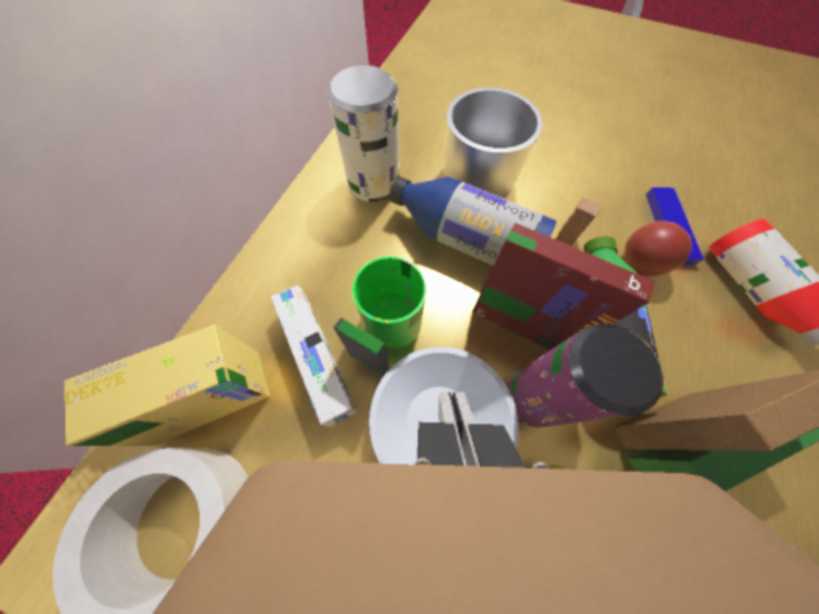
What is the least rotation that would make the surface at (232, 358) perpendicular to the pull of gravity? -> 90°
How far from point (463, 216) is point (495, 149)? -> 77 mm
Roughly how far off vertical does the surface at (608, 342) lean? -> 90°
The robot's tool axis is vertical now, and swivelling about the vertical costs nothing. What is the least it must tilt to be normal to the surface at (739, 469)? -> 0°
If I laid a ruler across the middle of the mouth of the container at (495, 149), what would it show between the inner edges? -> 92 mm
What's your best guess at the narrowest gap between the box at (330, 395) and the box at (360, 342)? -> 15 mm
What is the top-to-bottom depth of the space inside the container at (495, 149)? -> 73 mm
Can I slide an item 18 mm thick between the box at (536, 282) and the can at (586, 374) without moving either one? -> yep
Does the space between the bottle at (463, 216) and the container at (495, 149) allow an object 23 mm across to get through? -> nope
